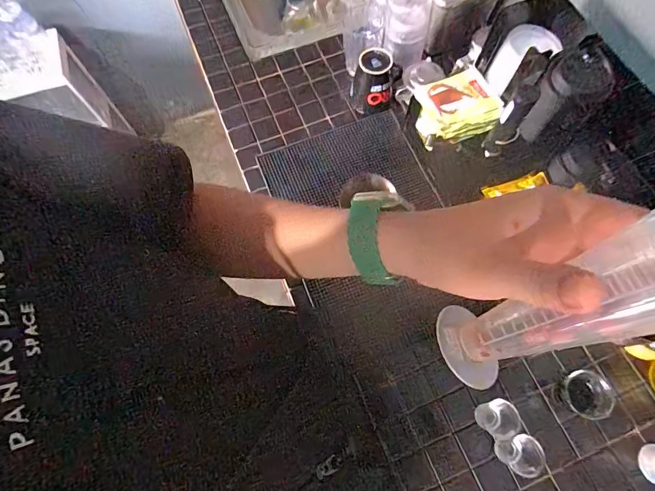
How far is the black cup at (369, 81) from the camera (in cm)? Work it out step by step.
Edges: (373, 47), (370, 114)
Real size ≈ 13.2 cm
Size in the image = sqrt((373 - 370)^2 + (114 - 47)^2) = 67 px
Focal length ≈ 380 px
Depth = focal length * real size / size in the image = 380 * 13.2 / 67 = 74.9 cm
